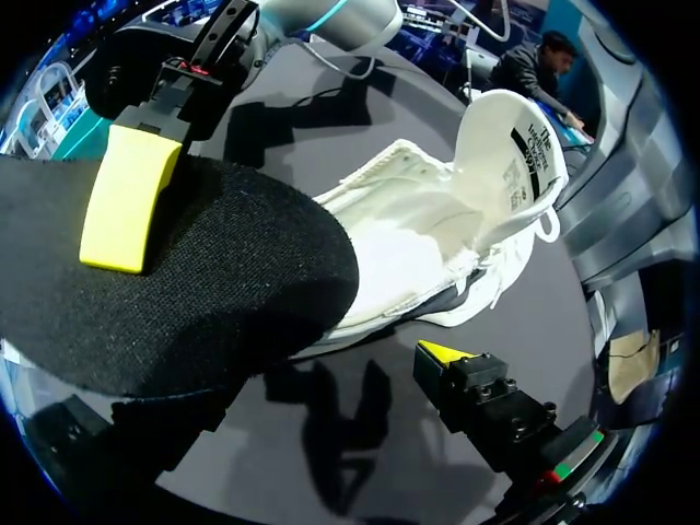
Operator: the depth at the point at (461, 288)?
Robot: Approx. 13.5 cm
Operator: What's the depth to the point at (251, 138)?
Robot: Approx. 27.7 cm
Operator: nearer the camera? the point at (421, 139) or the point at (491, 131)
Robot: The point at (491, 131)
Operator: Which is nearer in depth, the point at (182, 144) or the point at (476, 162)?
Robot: The point at (182, 144)
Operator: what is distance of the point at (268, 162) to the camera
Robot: Approx. 25.8 cm
